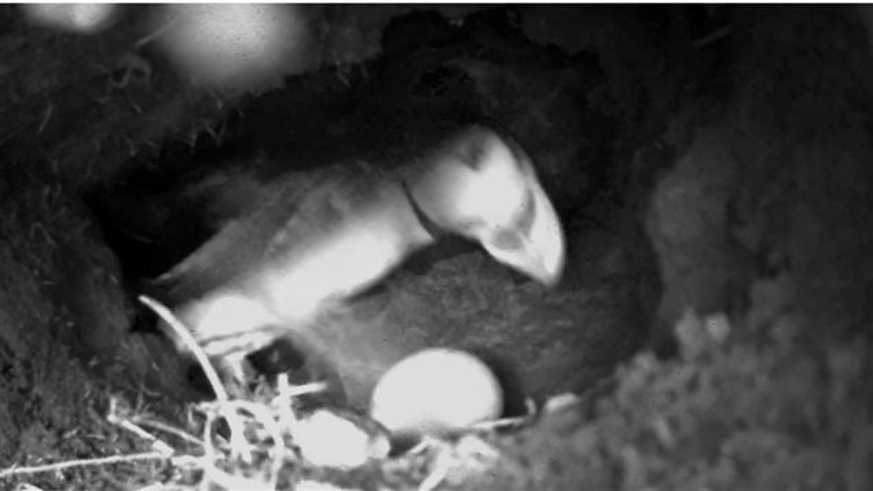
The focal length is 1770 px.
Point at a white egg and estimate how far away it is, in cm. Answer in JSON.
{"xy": [436, 394], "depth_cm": 81.8}
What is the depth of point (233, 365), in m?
0.888
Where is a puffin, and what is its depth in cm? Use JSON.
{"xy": [355, 239], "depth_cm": 90.1}
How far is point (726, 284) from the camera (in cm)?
65.3
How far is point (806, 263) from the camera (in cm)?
63.9
